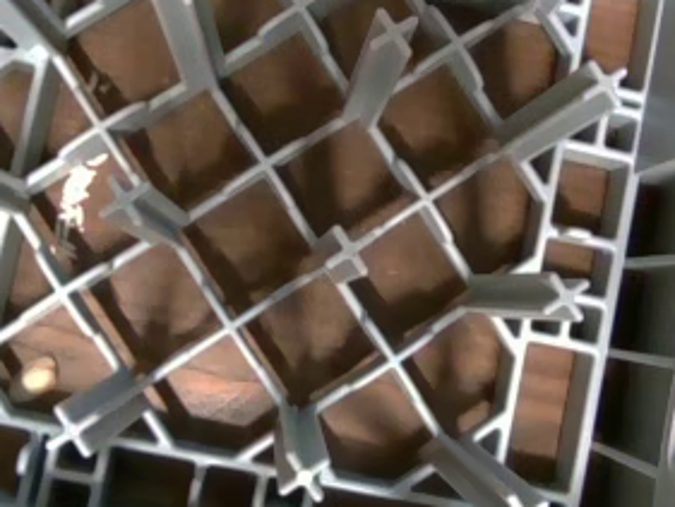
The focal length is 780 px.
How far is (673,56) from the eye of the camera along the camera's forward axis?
26.5cm

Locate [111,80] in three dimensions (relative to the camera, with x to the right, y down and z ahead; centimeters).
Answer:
(-7.8, -6.0, 27.2)

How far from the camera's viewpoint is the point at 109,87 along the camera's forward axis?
272 mm

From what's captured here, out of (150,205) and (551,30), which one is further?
(551,30)

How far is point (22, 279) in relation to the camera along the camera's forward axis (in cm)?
26.6

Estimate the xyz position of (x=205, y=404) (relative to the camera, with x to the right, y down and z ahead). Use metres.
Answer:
(-0.046, 0.052, 0.270)

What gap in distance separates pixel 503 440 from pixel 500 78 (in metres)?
0.128

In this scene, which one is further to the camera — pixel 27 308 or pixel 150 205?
pixel 27 308

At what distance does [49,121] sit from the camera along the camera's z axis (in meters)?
0.268

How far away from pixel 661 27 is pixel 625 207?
66mm

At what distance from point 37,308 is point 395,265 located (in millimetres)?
121

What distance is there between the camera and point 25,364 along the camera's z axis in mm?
264

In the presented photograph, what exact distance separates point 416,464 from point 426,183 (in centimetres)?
9.8

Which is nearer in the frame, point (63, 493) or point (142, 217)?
point (142, 217)

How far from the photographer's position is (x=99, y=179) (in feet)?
0.883

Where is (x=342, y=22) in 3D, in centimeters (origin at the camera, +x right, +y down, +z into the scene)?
(0.2, -8.1, 27.6)

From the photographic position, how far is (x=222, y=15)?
10.76 inches

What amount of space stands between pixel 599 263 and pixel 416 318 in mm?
68

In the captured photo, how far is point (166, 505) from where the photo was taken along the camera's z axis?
0.267 m

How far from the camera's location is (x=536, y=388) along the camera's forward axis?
27.8 centimetres

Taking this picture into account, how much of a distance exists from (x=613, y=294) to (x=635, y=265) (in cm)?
1.3
